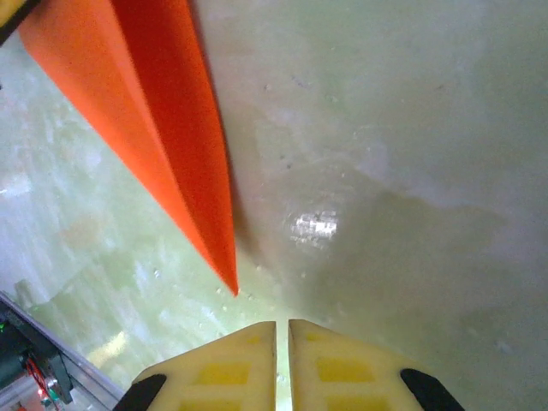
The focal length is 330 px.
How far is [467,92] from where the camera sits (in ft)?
0.19

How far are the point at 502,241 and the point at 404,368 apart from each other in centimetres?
3.1

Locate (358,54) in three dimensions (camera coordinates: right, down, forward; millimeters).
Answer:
(16, -30, 66)

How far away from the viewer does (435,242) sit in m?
0.07

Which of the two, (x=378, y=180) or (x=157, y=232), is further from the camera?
(x=157, y=232)

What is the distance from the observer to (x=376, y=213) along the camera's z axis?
76 mm

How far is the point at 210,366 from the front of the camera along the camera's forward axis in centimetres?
7.0

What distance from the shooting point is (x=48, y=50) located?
0.13m

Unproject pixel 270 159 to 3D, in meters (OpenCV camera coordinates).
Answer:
(-0.002, -0.012, 0.089)

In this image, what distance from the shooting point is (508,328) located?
0.07 m

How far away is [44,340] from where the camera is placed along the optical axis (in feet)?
1.10

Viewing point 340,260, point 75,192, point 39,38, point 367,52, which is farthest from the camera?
point 75,192

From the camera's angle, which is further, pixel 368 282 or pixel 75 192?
pixel 75 192

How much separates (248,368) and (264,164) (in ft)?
0.16

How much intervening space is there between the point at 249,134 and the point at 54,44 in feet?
0.32

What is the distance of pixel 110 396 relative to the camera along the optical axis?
26.3 centimetres

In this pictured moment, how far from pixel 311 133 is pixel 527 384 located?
71 mm

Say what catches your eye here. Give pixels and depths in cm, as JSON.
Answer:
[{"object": "paper", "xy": [163, 111], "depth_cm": 9.6}]
